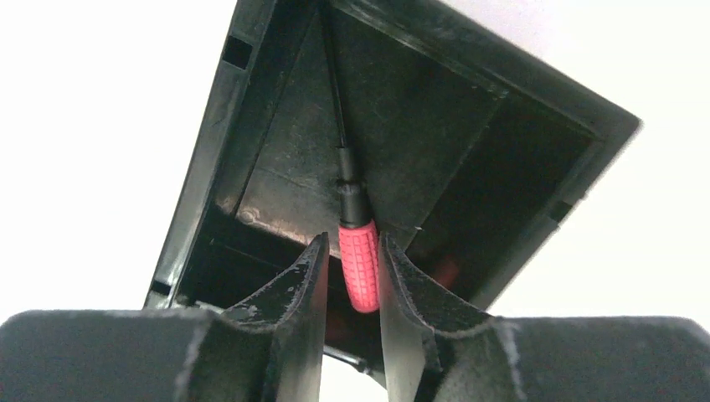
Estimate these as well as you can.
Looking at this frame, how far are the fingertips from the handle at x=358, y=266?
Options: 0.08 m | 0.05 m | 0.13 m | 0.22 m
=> 0.05 m
